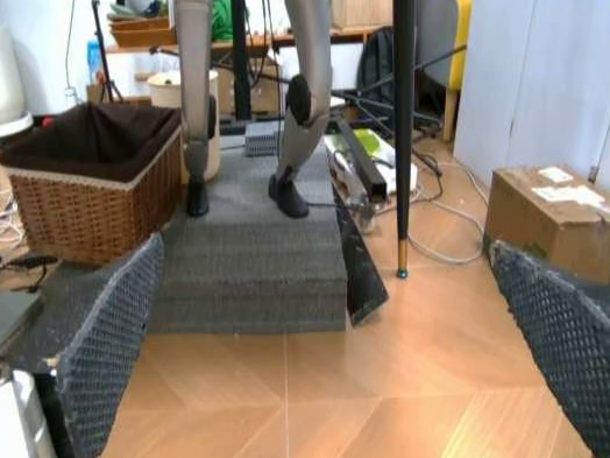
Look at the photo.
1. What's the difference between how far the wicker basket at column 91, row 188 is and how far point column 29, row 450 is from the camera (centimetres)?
77.9
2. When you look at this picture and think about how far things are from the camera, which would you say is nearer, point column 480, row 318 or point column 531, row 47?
point column 480, row 318
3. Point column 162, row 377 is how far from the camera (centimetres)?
80.1
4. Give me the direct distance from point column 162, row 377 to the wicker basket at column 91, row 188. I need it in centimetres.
36.1
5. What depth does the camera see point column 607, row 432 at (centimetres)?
8.3
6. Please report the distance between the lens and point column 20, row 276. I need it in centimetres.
107.6
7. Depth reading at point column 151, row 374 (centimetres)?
80.4
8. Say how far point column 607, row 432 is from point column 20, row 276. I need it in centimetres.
135.7
